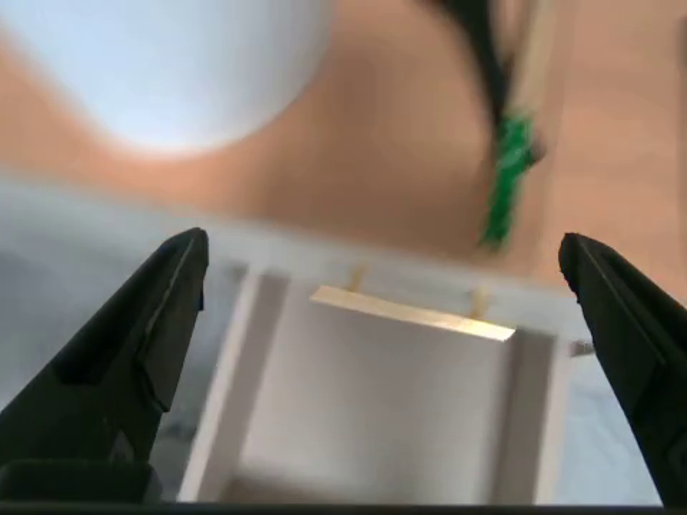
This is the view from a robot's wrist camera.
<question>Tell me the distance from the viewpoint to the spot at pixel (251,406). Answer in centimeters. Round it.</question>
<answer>60 cm</answer>
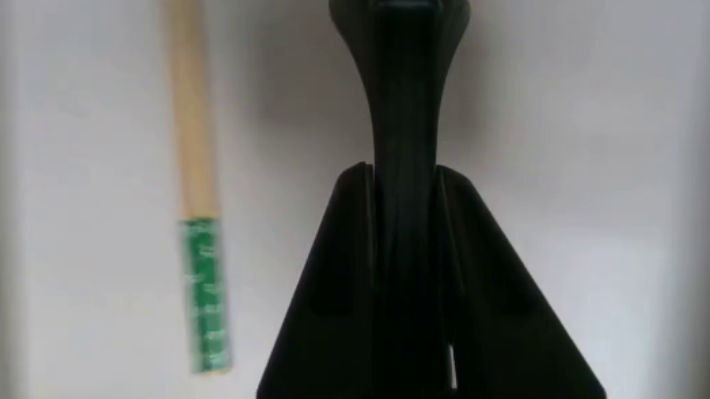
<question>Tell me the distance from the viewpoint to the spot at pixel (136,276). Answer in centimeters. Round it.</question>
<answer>22 cm</answer>
